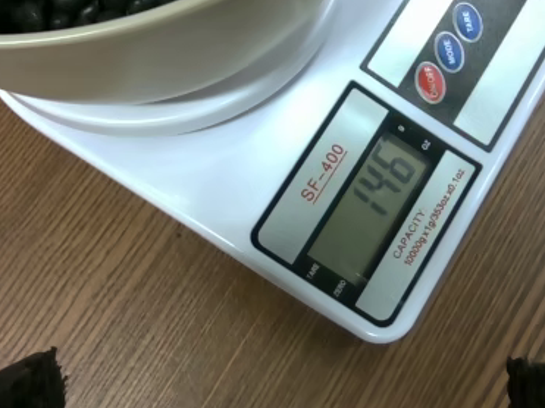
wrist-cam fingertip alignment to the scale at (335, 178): 1.4 centimeters to the right; 1.1 centimeters up
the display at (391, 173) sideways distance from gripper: 3.3 centimeters to the right
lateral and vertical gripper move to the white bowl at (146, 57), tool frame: 3.0 centimeters to the left; 5.8 centimeters up
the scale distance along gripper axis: 8.1 centimeters
